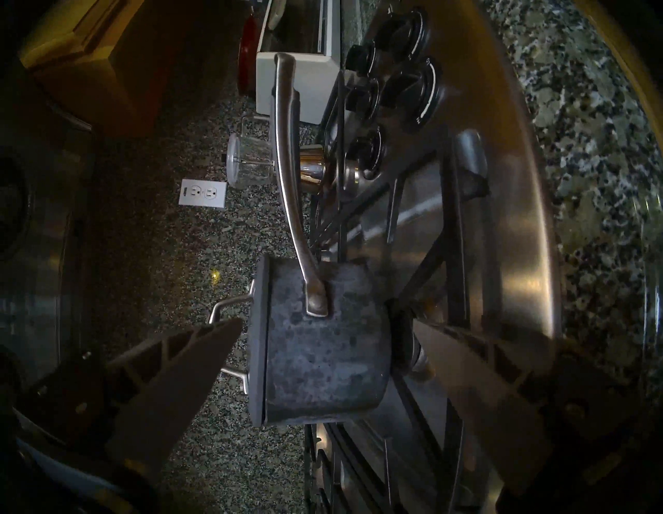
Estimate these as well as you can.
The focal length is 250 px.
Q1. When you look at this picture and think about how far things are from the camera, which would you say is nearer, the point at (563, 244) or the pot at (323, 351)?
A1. the point at (563, 244)

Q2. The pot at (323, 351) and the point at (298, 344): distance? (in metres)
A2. roughly 0.018 metres

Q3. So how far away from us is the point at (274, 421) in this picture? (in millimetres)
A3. roughly 173 millimetres

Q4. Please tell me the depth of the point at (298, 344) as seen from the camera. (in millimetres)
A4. roughly 171 millimetres

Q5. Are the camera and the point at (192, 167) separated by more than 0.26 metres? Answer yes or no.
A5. yes

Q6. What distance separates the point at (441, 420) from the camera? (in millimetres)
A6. roughly 144 millimetres

